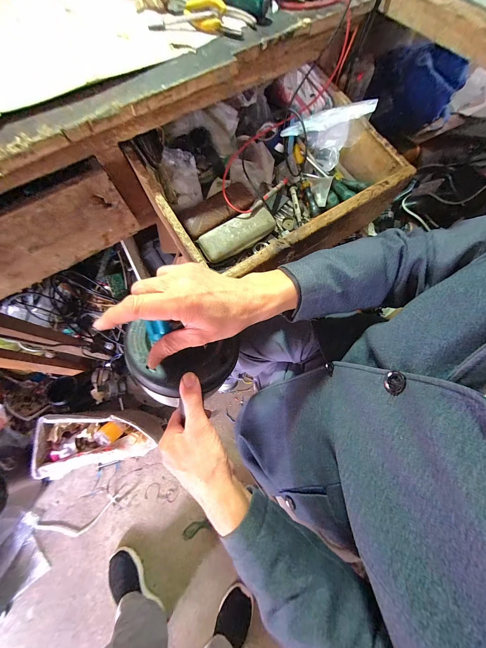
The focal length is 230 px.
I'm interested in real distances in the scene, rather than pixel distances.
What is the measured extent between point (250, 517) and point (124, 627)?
86.9 centimetres

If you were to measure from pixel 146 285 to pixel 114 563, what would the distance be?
3.448 ft

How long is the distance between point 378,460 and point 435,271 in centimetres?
21.1

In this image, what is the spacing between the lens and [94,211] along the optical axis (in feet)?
1.269

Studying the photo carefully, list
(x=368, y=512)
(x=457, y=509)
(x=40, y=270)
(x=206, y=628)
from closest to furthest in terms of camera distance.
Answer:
(x=457, y=509)
(x=368, y=512)
(x=40, y=270)
(x=206, y=628)

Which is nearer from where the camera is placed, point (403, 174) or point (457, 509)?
point (457, 509)

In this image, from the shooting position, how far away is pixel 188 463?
24.4cm

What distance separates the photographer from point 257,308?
25.3cm

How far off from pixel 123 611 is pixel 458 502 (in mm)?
1058

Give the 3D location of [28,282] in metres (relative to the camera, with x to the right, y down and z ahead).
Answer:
(-0.400, -0.077, 0.422)

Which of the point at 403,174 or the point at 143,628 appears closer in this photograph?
the point at 403,174

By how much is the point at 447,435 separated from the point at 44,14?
0.710m

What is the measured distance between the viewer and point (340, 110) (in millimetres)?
355

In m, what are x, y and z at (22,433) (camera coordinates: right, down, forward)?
(-0.840, 0.417, 0.862)

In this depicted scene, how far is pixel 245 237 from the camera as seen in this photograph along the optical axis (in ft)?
1.353

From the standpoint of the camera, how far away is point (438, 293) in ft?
0.702

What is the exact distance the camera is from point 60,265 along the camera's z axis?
432 mm

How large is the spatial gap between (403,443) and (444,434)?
1.43 inches

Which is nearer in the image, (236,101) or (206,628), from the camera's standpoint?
(236,101)

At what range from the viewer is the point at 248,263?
1.088ft

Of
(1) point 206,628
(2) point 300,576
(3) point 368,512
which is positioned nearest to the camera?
(3) point 368,512

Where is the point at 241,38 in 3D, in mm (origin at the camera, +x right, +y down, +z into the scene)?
(-2, -403, 320)

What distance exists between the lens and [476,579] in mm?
118
